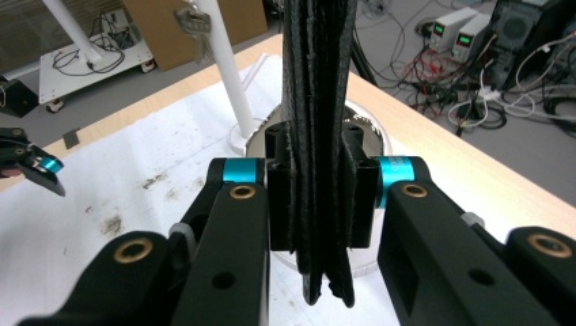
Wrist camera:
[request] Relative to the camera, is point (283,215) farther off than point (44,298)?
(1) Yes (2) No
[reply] 2
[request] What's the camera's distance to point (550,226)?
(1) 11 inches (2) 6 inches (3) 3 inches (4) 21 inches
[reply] 1
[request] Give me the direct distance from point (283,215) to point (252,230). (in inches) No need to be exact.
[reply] 1 inch
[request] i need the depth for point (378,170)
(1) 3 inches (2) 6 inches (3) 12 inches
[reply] 1
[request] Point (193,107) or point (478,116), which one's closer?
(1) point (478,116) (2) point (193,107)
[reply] 2
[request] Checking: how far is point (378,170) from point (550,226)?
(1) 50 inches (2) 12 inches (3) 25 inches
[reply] 2
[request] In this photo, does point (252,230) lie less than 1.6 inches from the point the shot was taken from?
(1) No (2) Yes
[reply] 1
